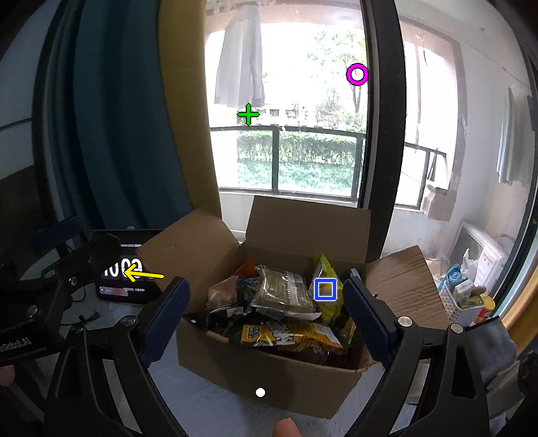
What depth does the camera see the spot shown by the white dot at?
about 21.8cm
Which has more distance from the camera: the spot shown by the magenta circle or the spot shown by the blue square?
the spot shown by the magenta circle
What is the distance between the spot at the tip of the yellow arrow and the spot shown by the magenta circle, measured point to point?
about 199.6cm
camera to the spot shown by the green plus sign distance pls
about 169.6cm
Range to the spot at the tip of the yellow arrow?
about 39.4cm
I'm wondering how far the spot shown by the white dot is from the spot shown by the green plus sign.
about 191.3cm
